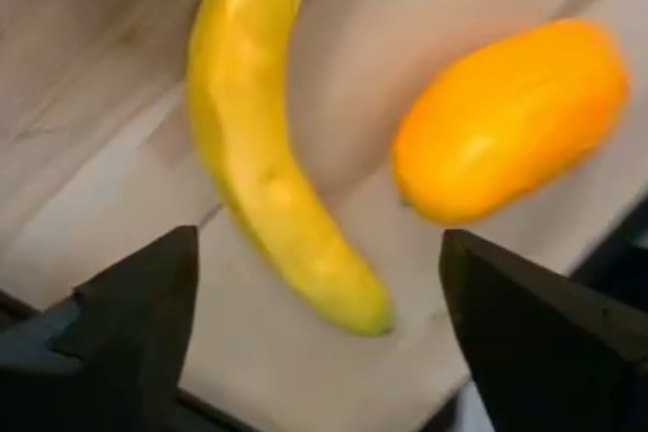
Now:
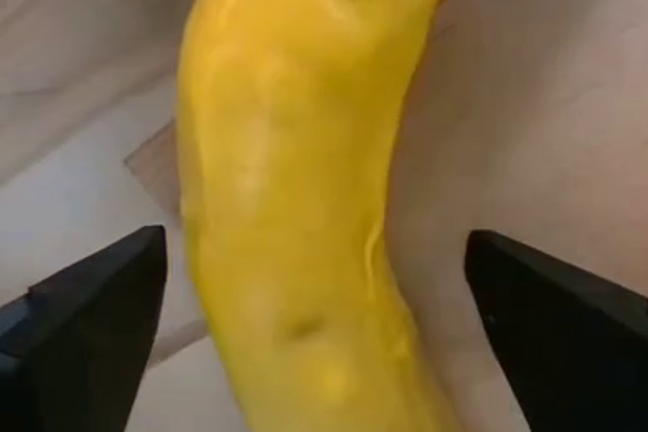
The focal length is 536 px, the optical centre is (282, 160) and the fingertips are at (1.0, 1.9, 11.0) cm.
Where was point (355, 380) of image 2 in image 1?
[296, 197]
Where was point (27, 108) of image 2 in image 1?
[82, 131]
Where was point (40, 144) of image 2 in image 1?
[92, 149]
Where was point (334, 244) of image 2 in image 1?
[274, 147]
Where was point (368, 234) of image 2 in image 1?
[285, 142]
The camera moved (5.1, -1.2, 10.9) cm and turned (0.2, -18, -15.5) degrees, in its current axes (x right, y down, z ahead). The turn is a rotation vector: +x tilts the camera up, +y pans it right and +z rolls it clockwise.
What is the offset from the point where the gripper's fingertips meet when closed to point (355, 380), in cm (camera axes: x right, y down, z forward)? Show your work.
Match in image 1: (296, 197)
Lens distortion: small
With the camera's turn undone = (296, 197) rotated by (-0.2, 18, 15.5) degrees = (458, 227)
Parallax in y = 227 − 380 = -153 px
Pixels from centre = 227 − 160 = 67 px
Depth = (focal length × move down − pixels from centre × move ahead) / parallax = (536 × (-1.2) − 67 × 10.9) / (-153) = (-643.2 − 730.3) / (-153) = -1373.5 / (-153) = 9.0 cm
Right of the camera = (x − centre x) × depth / focal length = (355 − 282) × 9.0 / 536 = 1.2 cm
Down from the camera = (y − centre y) × depth / focal length = (380 − 160) × 9.0 / 536 = 3.7 cm
From the fingertips = (right, down, depth) − fingertips = (1.2, 3.7, 9.0) − (1.0, 1.9, 11.0) = (0.2, 1.8, -2.0) cm
Would closing now pinch that exact spot? yes
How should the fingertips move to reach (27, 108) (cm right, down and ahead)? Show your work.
Match in image 1: (82, 131)
Lens distortion: small
With the camera's turn undone = (82, 131) rotated by (-0.2, 18, 15.5) degrees = (271, 107)
Parallax in x = 271 − 27 = 244 px
Pixels from centre = 271 − 282 = -11 px
Depth = (focal length × move right − pixels from centre × move ahead) / parallax = (536 × 5.1 − (-11) × 10.9) / 244 = (2733.6 − (-119.9)) / 244 = 2853.5 / 244 = 11.7 cm
Right of the camera = (x − centre x) × depth / focal length = (27 − 282) × 11.7 / 536 = -5.6 cm
Down from the camera = (y − centre y) × depth / focal length = (108 − 160) × 11.7 / 536 = -1.1 cm
From the fingertips = (right, down, depth) − fingertips = (-5.6, -1.1, 11.7) − (1.0, 1.9, 11.0) = (-6.6, -3.0, 0.7) cm
Would closing now pinch that exact spot? no
